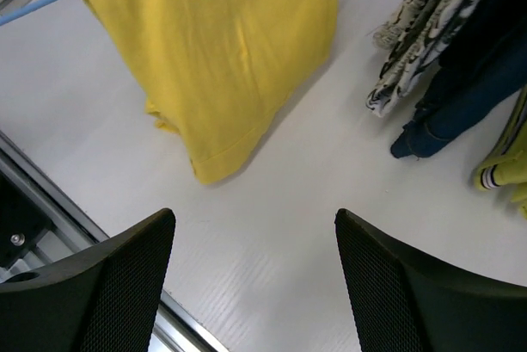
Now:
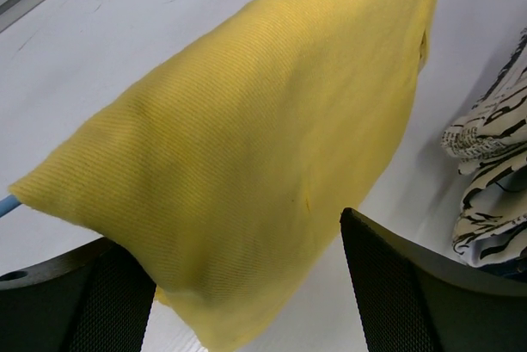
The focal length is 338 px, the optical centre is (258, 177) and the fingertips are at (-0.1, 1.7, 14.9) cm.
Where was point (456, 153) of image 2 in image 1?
[379, 44]
